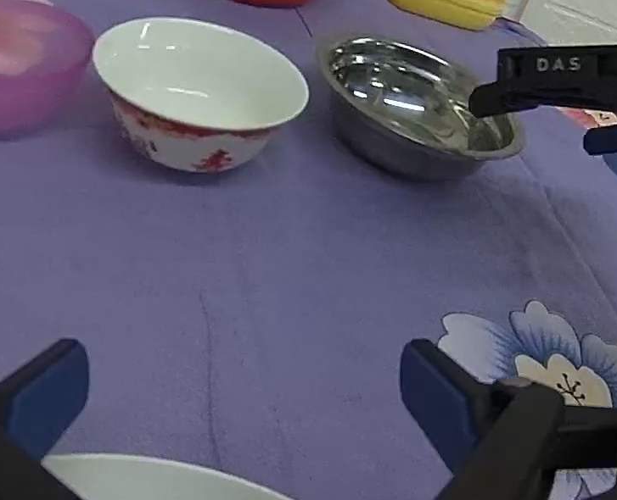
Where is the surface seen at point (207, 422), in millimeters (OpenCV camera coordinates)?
(-37, 65, 229)

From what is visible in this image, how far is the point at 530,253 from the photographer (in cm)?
38.1

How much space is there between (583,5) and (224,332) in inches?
32.90

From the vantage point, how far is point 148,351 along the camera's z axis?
24.2cm

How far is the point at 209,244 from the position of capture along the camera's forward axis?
298 mm

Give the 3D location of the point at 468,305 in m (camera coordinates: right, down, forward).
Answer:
(0.084, 0.030, 0.325)

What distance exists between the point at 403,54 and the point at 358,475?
0.31 meters

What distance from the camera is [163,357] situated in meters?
0.24

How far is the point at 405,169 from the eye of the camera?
1.232 feet

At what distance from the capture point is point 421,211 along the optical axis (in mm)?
375

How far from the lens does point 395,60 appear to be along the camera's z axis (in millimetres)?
433

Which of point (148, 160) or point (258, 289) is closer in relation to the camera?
point (258, 289)

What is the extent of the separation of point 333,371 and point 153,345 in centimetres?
7.6

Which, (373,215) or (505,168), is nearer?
(373,215)

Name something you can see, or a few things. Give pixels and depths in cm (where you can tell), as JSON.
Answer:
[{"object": "steel bowl", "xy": [413, 116]}, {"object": "purple plastic bowl", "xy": [2, 65]}, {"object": "white plate", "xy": [181, 490], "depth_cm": 16.2}]

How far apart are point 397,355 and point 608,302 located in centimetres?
17.2

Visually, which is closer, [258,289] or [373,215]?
[258,289]

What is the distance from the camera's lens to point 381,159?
0.38 m
